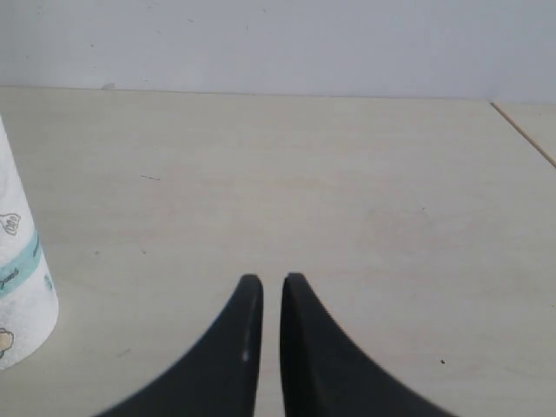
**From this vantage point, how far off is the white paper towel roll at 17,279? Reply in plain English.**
0.264 metres, roughly.

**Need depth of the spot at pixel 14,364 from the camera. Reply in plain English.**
Estimated at 0.285 metres.

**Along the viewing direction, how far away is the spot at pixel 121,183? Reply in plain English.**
0.458 metres.

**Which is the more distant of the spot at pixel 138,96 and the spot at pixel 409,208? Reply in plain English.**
I'd go with the spot at pixel 138,96.

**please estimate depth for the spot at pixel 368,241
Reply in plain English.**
Roughly 0.394 metres.

